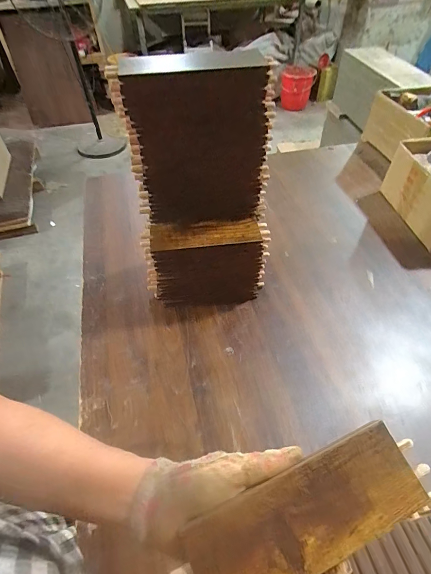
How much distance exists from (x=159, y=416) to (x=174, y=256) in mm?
243

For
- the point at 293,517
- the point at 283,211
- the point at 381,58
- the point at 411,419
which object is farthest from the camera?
the point at 381,58

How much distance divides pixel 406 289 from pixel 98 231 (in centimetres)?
63.5

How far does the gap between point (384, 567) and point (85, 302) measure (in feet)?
1.86

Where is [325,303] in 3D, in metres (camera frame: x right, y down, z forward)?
(0.204, 0.032, 0.595)

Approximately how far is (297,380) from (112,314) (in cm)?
34.5

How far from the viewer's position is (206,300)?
0.59m

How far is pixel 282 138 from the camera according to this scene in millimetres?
2398

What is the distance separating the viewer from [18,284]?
5.561ft

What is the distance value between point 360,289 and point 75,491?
0.56 m

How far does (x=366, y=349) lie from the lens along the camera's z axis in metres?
0.52

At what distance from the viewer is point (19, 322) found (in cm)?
163.9

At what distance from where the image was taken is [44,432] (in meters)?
0.29

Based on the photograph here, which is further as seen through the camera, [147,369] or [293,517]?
[147,369]

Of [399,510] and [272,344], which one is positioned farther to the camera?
[272,344]

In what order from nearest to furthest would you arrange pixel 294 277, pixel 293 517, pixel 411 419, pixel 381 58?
pixel 293 517 → pixel 411 419 → pixel 294 277 → pixel 381 58

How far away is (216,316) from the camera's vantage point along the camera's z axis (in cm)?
58.0

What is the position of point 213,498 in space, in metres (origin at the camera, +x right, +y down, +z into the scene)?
(-0.002, 0.156, 0.226)

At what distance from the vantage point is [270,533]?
214 mm

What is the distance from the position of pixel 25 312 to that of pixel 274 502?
1.75 metres

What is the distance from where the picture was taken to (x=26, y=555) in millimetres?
202

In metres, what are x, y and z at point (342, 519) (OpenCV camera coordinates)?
(0.091, 0.168, 0.220)

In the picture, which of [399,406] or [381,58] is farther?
[381,58]
